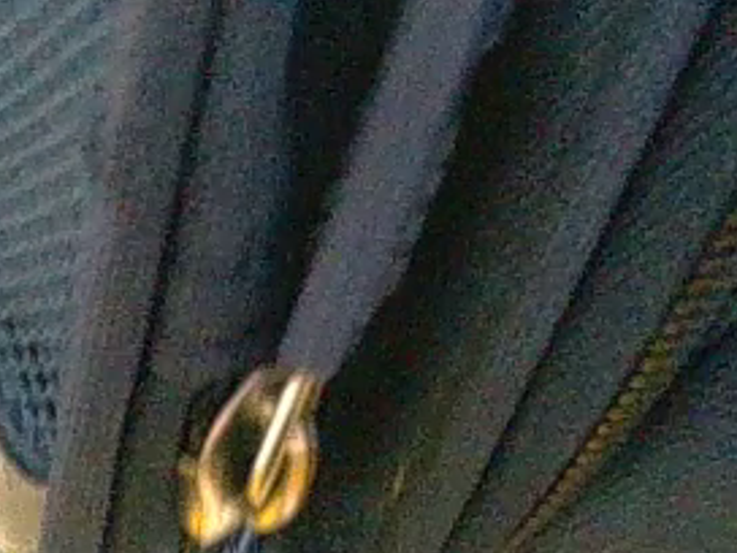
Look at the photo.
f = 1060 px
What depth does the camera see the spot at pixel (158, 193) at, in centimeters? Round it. approximately 7 centimeters
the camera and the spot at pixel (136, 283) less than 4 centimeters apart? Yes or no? no
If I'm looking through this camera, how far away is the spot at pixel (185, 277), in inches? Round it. approximately 3 inches
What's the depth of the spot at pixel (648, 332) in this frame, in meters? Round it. approximately 0.08 meters
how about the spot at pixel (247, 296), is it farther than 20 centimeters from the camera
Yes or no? no
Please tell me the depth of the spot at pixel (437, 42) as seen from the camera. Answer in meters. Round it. approximately 0.07 meters
